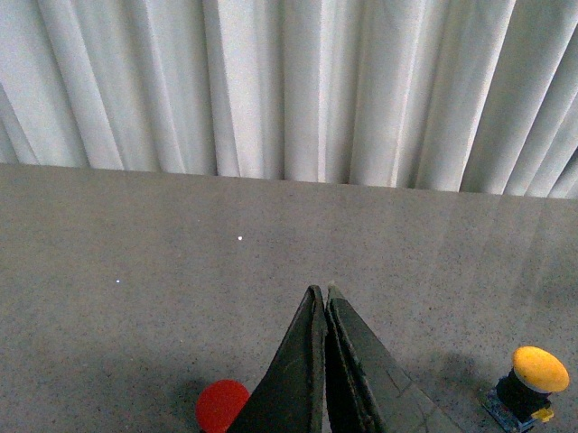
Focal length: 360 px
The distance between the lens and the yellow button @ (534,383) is 26.8 centimetres.
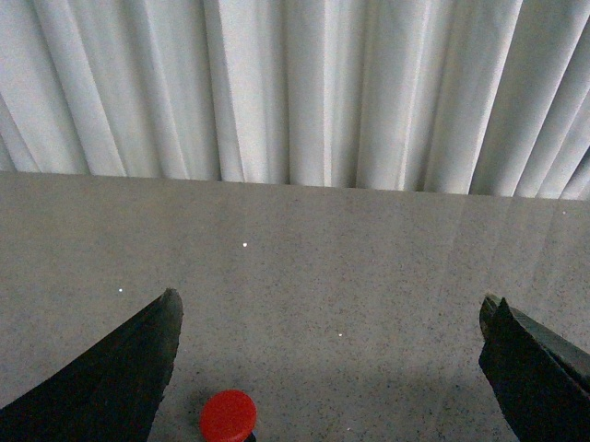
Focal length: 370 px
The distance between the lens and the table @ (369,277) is 47.7 centimetres.
